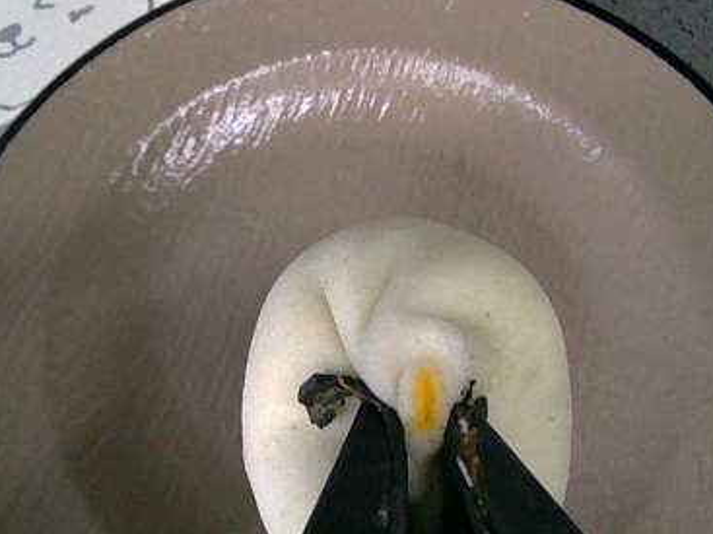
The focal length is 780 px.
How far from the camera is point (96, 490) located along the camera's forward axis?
0.184 metres

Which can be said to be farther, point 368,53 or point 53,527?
point 368,53

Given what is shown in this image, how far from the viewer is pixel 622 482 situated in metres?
0.187

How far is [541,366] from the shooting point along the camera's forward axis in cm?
10.3

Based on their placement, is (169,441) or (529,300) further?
(169,441)

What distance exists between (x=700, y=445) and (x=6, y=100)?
258mm

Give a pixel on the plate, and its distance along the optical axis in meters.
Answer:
(101, 416), 0.196 meters

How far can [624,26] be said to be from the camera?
0.715 feet

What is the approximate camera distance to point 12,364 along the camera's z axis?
19.1 centimetres

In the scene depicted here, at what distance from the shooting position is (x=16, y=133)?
207 millimetres

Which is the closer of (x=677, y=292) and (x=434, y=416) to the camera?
(x=434, y=416)

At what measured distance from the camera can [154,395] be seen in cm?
20.4

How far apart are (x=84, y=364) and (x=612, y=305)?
14.1cm

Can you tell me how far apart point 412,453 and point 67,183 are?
160 mm

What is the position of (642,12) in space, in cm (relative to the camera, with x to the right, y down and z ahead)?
(10.8, -9.6, 29.3)

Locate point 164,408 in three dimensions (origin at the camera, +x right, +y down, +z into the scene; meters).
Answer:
(-0.051, 0.037, 0.203)

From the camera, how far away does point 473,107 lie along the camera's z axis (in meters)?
0.233
